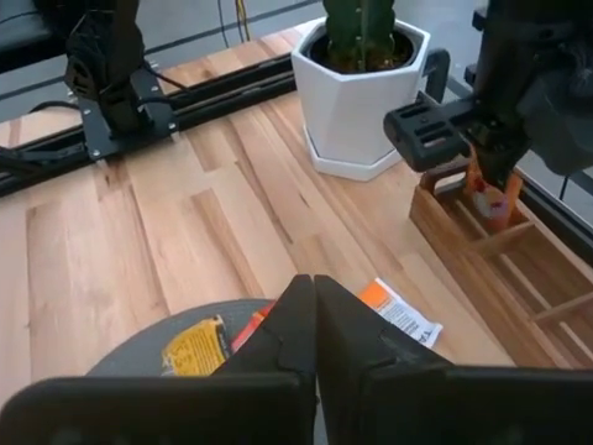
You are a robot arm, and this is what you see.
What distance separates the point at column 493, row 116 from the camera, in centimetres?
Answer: 28.6 centimetres.
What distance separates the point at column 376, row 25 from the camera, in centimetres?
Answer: 38.4 centimetres.
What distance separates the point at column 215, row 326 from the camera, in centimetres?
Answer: 37.0 centimetres.
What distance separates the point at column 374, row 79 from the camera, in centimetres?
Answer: 38.0 centimetres.
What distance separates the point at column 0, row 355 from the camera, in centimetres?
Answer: 37.2 centimetres.
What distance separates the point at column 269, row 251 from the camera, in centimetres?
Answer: 43.0 centimetres.
